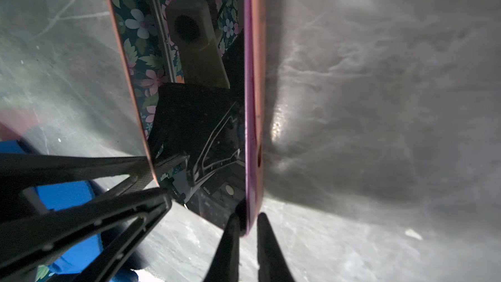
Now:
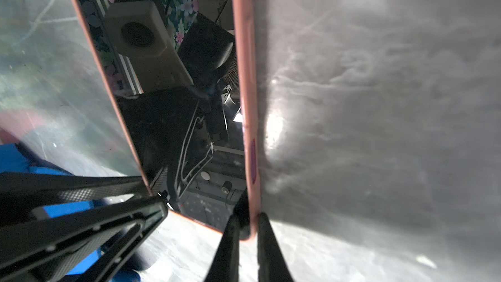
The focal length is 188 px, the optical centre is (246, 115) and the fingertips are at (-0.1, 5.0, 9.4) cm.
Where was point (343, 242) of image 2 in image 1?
[340, 221]
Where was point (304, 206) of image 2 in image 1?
[304, 188]
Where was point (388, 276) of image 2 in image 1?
[380, 252]
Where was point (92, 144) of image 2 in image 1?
[99, 137]
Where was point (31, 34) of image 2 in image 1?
[49, 30]
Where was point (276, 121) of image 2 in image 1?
[280, 107]
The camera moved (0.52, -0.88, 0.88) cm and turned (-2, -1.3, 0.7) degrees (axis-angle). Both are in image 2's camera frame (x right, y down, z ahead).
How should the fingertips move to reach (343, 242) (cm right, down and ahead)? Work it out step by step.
In image 1: (340, 221)
Lens distortion: small
Without the rotation = (340, 221) rotated by (2, 1.3, -0.7) degrees = (345, 213)
Disparity in y = 213 - 242 = -29 px
Pixels from centre = 213 - 115 = 98 px
Depth = (focal length × move down - pixels from centre × move ahead) / disparity = (188 × (-0.88) - 98 × 0.88) / (-29) = (-165.44 - 86.24) / (-29) = -251.68 / (-29) = 8.7 cm
Right of the camera ≈ 4.5 cm
Down from the camera ≈ 5.5 cm
Offset = (right, down, depth) - fingertips = (4.5, 5.5, 8.7) - (-0.1, 5.0, 9.4) = (4.6, 0.5, -0.7) cm
Between the fingers? maybe
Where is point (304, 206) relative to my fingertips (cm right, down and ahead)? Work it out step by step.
In image 1: (304, 188)
Lens distortion: small
Without the rotation = (304, 188) rotated by (2, 1.3, -0.7) degrees = (309, 180)
Disparity in y = 180 - 206 = -26 px
Pixels from centre = 180 - 115 = 65 px
Depth = (focal length × move down - pixels from centre × move ahead) / disparity = (188 × (-0.88) - 65 × 0.88) / (-26) = (-165.44 - 57.2) / (-26) = -222.64 / (-26) = 8.6 cm
Right of the camera ≈ 2.6 cm
Down from the camera ≈ 3.9 cm
Offset = (right, down, depth) - fingertips = (2.6, 3.9, 8.6) - (-0.1, 5.0, 9.4) = (2.7, -1.1, -0.8) cm
Between the fingers? maybe
